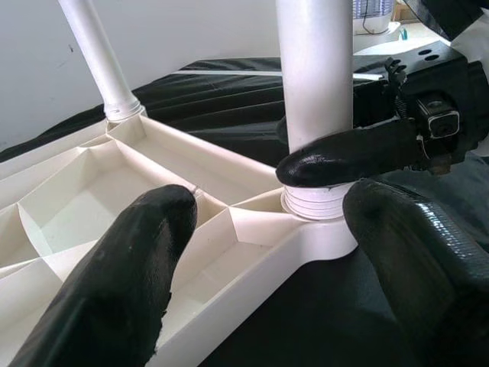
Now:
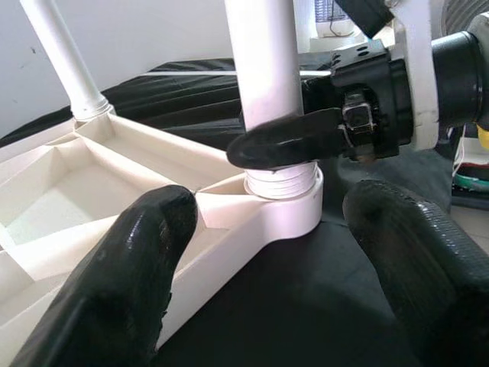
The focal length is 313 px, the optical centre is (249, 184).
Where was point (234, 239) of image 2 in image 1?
[271, 261]
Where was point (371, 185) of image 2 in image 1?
on the gripper
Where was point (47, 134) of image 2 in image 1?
[81, 135]
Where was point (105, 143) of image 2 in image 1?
[136, 146]
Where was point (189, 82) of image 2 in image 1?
[220, 81]
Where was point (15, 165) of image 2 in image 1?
[50, 166]
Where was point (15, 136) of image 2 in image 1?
[51, 135]
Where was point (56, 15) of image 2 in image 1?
[93, 17]
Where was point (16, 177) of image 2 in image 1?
[51, 178]
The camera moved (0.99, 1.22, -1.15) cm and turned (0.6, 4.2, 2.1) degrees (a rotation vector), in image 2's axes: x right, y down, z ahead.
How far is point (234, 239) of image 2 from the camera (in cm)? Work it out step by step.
In image 1: (271, 261)
Lens distortion: small
Corrected for the turn = (271, 261) rotated by (-0.6, -4.2, -2.1) degrees = (251, 264)
Shift in y = 264 - 239 = 25 px
Pixels from centre = 264 - 184 = 80 px
Depth = (focal length · move down - pixels from centre · move ahead) / shift = (313 · 1.22 - 80 · (-1.15)) / 25 = (381.86 - (-92)) / 25 = 473.86 / 25 = 19.0 cm
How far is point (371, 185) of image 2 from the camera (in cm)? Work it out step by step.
In image 1: it moves with the camera, so can't triangulate
Estimated depth ≈ 9.1 cm
